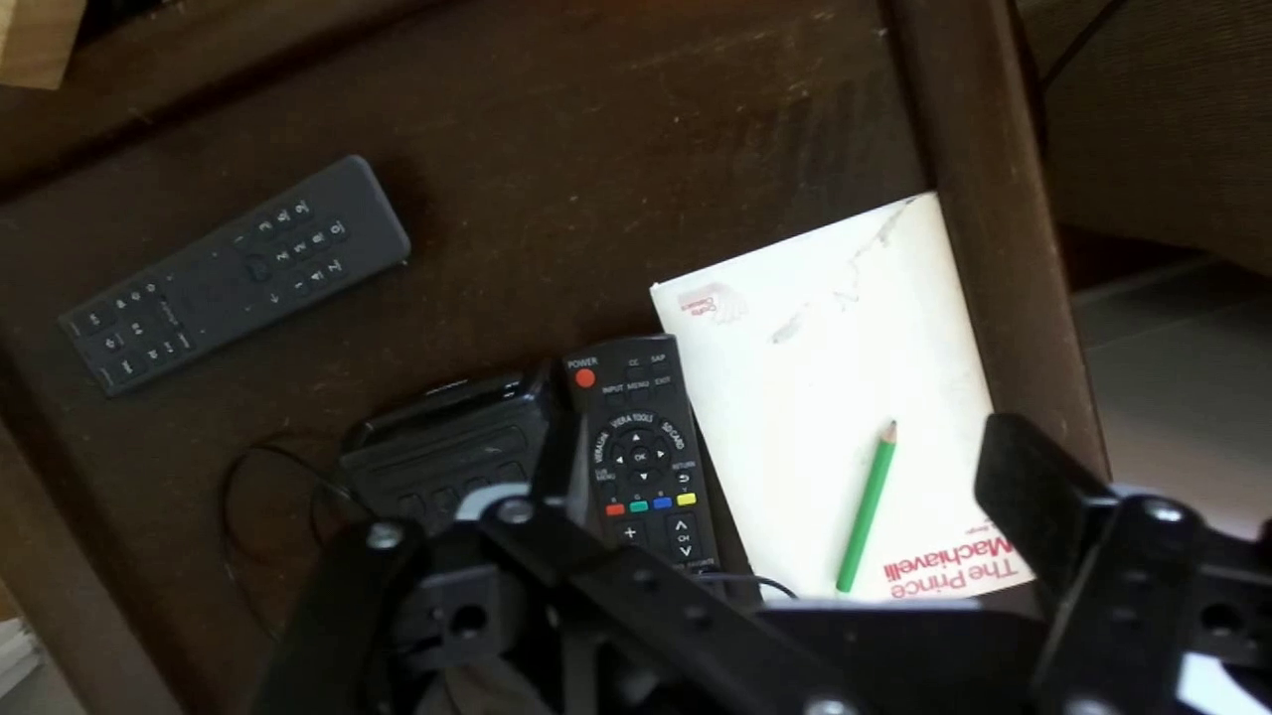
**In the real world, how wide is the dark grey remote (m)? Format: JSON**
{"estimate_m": 0.043}

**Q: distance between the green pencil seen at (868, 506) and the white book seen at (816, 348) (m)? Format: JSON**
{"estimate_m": 0.077}

